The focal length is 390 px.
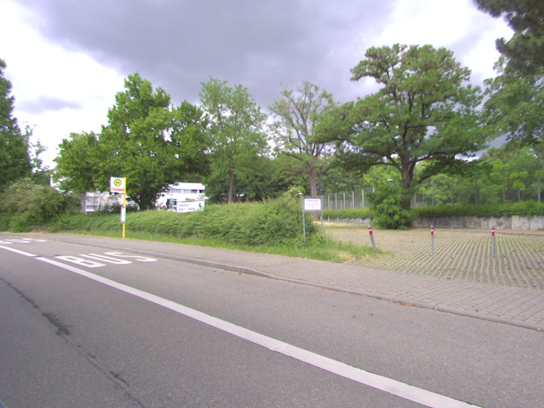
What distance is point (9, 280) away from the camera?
31.5 ft

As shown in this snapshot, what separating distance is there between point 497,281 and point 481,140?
1836 cm

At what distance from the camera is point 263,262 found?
36.3 ft

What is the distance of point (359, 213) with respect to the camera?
135 feet

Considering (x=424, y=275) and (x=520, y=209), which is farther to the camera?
(x=520, y=209)

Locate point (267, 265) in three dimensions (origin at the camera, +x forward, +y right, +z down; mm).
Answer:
(10475, -104, 1595)

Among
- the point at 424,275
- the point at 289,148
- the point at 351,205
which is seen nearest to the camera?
the point at 424,275

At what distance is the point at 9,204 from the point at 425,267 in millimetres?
34115

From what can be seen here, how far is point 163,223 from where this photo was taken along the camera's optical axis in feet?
70.6

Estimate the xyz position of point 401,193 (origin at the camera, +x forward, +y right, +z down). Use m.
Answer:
(25.61, 8.65, -0.70)

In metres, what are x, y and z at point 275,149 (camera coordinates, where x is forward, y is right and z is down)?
(41.32, 0.42, -5.57)

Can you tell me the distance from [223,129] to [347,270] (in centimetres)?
2626

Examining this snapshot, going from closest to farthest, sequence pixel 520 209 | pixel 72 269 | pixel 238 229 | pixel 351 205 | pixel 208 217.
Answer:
pixel 72 269 → pixel 238 229 → pixel 208 217 → pixel 520 209 → pixel 351 205

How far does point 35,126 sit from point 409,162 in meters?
77.5

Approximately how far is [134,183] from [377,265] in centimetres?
2098

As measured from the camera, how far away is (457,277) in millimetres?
8235

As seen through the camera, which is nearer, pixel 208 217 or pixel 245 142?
pixel 208 217

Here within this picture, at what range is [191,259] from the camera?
12.2m

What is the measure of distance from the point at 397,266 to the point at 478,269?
1.94m

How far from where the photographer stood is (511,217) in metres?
22.1

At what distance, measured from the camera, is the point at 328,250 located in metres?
13.0

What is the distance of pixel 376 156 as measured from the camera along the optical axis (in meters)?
32.4
